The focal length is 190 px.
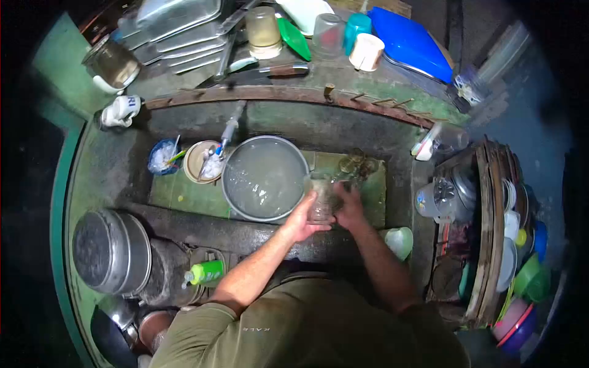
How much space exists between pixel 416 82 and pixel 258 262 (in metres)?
0.680

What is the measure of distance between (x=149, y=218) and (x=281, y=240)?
2.304 feet

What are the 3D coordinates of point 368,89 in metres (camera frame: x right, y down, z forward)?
(0.237, -0.313, 0.469)

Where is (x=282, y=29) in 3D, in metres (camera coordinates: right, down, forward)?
(-0.017, -0.387, 0.317)

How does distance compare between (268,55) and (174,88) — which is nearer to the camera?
(268,55)

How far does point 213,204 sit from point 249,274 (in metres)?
0.673

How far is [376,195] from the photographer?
946 mm

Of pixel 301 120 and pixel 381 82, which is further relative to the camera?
pixel 301 120

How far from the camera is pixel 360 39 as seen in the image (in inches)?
12.80

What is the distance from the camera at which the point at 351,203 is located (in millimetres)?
443

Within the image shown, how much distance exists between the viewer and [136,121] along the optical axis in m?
0.730

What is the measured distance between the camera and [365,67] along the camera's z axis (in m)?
0.395

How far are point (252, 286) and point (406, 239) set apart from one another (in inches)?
23.47

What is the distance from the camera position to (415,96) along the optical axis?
43.3cm

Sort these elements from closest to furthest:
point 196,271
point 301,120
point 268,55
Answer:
point 268,55
point 196,271
point 301,120

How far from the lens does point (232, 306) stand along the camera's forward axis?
292 mm

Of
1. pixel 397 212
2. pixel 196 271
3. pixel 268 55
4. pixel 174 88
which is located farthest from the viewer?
pixel 397 212

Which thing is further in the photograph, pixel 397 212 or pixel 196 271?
pixel 397 212

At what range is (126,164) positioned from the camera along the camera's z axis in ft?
2.314

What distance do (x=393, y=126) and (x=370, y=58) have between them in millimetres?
352

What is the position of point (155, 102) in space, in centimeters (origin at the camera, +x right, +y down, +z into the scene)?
(-53.6, -36.5, 54.4)

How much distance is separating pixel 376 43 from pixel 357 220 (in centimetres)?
46.9

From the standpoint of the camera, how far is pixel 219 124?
2.457ft
